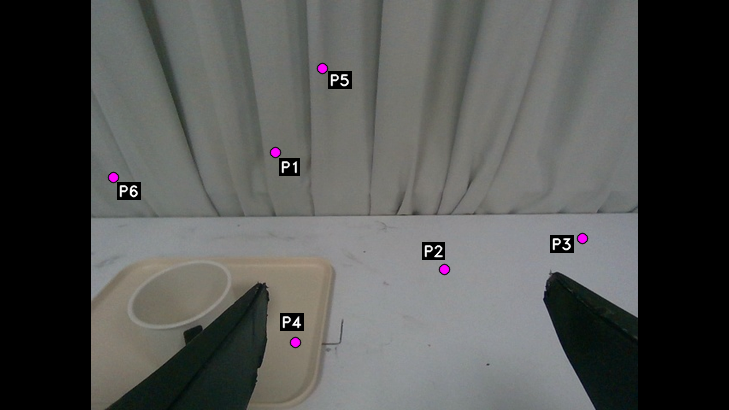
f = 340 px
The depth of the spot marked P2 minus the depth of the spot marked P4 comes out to 0.11 m.
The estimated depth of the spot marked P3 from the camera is 0.56 m.
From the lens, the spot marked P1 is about 0.51 m away.
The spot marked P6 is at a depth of 0.55 m.
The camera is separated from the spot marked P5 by 0.44 m.
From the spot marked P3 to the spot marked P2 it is 0.25 m.
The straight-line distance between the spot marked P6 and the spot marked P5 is 0.39 m.
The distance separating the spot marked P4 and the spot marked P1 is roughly 0.27 m.
